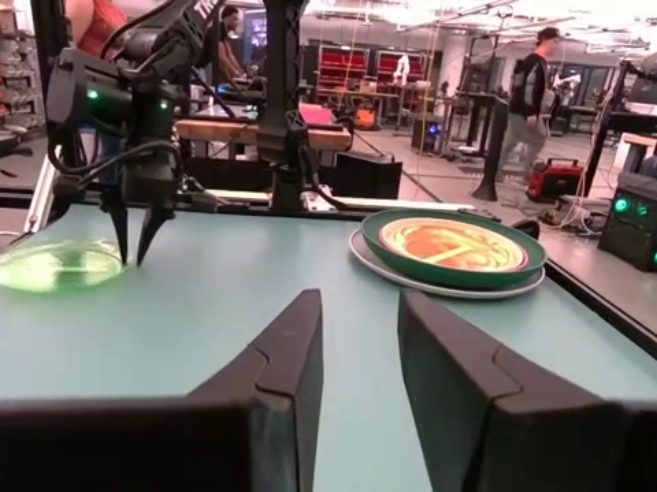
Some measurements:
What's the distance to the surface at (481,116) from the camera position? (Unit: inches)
171.7 inches
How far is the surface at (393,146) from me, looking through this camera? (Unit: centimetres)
448.5 centimetres
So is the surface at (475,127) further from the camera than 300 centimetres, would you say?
yep
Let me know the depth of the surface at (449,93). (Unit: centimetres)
436.8 centimetres
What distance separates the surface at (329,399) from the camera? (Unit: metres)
0.342 metres
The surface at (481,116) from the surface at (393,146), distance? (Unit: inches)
34.6 inches
